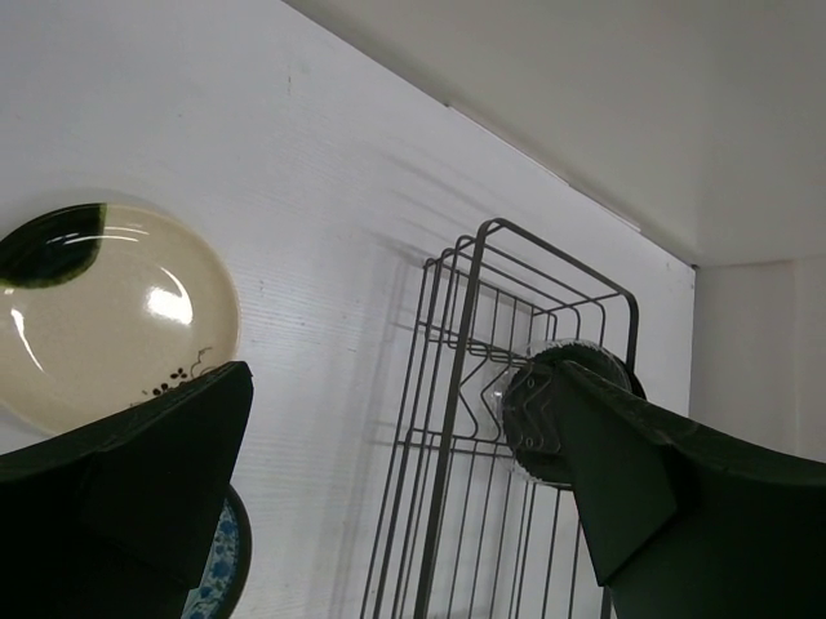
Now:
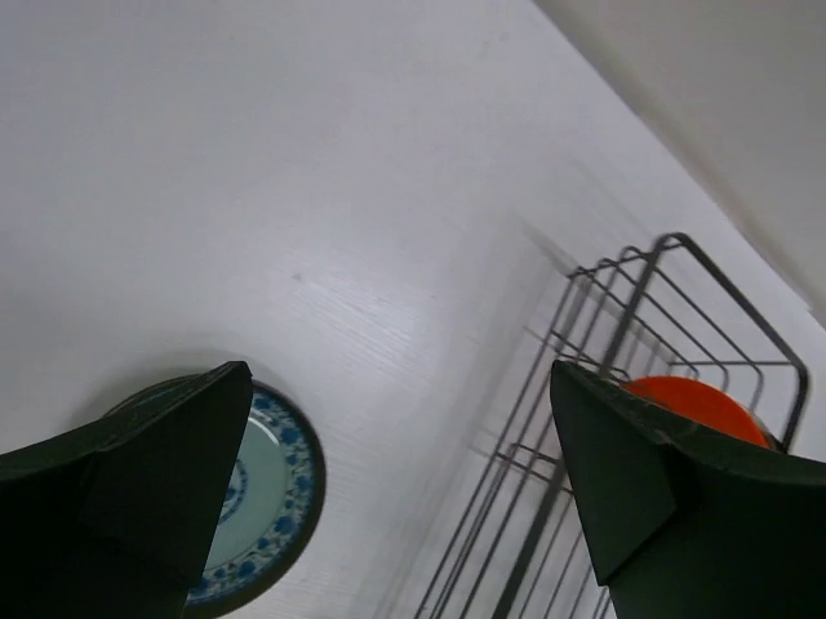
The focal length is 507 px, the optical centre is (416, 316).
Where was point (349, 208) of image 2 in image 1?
[198, 268]
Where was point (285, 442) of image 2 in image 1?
hidden
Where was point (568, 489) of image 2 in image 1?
[465, 451]
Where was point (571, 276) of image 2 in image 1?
[424, 267]
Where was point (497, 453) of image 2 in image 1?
[397, 441]
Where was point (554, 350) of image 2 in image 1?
[424, 335]
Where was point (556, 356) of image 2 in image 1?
[426, 339]
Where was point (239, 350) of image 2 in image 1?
hidden
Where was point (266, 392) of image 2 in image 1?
hidden
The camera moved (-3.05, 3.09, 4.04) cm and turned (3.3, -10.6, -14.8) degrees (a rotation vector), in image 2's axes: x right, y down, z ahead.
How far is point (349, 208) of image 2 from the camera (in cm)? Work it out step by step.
Same point in image 1: (198, 268)
Lens distortion: small
With the camera's turn undone = (198, 268) rotated by (-3.3, 10.6, 14.8) degrees = (316, 260)
Parallax in y = 260 - 208 = 52 px
Pixels from centre = 260 - 316 = -56 px
Depth = (focal length * move down - pixels from centre * move ahead) / parallax = (507 * 3.09 - (-56) * 4.04) / 52 = (1566.63 - (-226.24)) / 52 = 1792.87 / 52 = 34.5 cm
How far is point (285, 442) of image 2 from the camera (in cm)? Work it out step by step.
Same point in image 1: hidden, so can't triangulate
Depth by eye ≈ 32.8 cm
